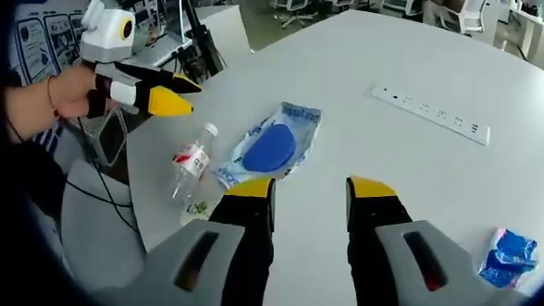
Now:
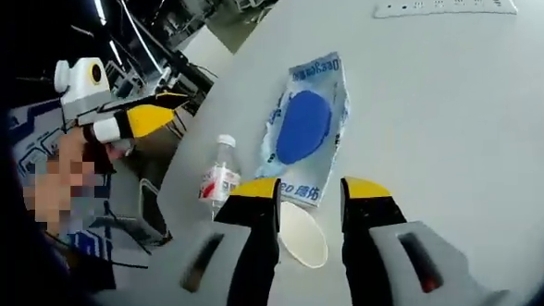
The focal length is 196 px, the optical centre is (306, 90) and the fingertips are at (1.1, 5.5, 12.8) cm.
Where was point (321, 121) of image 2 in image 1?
[284, 153]
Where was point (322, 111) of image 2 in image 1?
[289, 147]
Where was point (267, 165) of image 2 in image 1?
[232, 163]
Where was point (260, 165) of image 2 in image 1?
[227, 160]
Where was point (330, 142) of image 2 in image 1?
[282, 172]
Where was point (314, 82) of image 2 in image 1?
[294, 122]
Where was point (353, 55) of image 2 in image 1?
[334, 117]
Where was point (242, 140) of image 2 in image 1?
[222, 135]
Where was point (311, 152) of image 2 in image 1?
[266, 170]
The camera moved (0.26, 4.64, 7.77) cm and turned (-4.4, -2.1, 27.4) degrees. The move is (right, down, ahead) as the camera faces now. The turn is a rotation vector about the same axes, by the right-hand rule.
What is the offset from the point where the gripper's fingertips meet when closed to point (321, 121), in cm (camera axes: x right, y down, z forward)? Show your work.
Same point in image 1: (284, 153)
Lens distortion: too large to triangulate
Depth by eye ≈ 24.6 cm
Right of the camera = (x - centre x) · depth / focal length = (321 - 306) · 24.6 / 196 = 1.9 cm
Down from the camera = (y - centre y) · depth / focal length = (121 - 90) · 24.6 / 196 = 3.9 cm
From the fingertips = (right, down, depth) - fingertips = (1.9, 3.9, 24.6) - (1.1, 5.5, 12.8) = (0.8, -1.6, 11.8) cm
Between the fingers? no
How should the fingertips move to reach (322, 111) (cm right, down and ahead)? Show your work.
Same point in image 1: (289, 147)
Lens distortion: too large to triangulate
Depth by eye ≈ 25.6 cm
Right of the camera = (x - centre x) · depth / focal length = (322 - 306) · 25.6 / 196 = 2.1 cm
Down from the camera = (y - centre y) · depth / focal length = (111 - 90) · 25.6 / 196 = 2.7 cm
From the fingertips = (right, down, depth) - fingertips = (2.1, 2.7, 25.6) - (1.1, 5.5, 12.8) = (1.0, -2.8, 12.8) cm
Between the fingers? no
